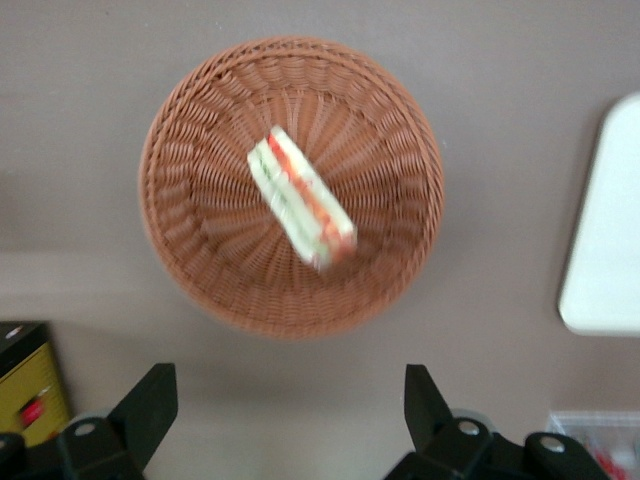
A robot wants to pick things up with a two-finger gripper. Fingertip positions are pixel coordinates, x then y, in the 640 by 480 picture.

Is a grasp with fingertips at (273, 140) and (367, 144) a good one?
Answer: No

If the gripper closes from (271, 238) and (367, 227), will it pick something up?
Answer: Yes

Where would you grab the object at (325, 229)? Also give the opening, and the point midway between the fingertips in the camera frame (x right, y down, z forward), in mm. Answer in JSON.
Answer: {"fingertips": [[268, 220], [364, 224]], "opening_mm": 82, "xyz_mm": [-6, -19, 332]}

